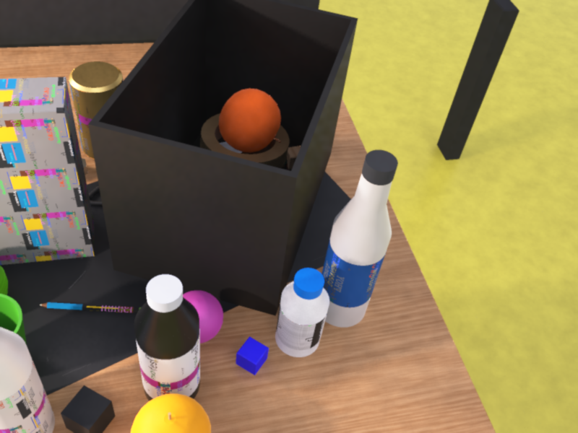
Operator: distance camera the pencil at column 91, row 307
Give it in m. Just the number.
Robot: 0.685
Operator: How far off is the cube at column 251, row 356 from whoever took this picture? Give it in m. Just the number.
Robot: 0.644
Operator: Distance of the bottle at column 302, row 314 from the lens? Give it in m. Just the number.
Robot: 0.620
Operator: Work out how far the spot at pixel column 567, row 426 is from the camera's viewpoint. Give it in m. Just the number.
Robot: 1.662
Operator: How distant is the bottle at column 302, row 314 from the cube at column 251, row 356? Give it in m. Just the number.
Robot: 0.075
